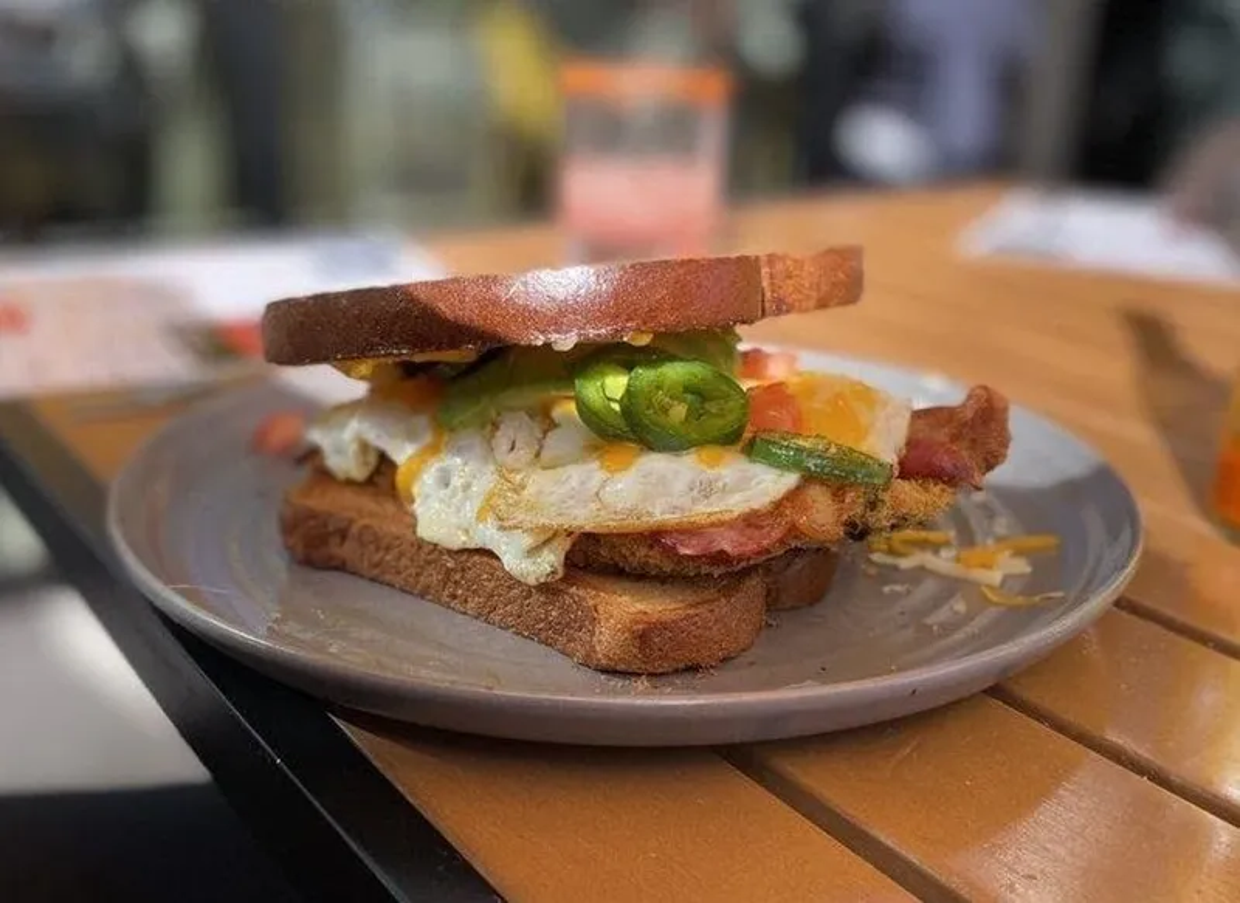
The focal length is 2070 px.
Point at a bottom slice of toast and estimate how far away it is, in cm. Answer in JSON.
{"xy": [560, 604], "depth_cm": 51.1}
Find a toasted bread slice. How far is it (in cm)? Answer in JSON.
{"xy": [555, 304], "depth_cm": 51.2}
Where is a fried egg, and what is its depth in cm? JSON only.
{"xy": [577, 473], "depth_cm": 52.1}
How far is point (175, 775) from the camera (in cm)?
54.0
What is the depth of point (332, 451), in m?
0.586
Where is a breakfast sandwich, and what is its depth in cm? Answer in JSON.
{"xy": [609, 453], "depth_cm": 52.0}
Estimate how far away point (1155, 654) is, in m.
0.533
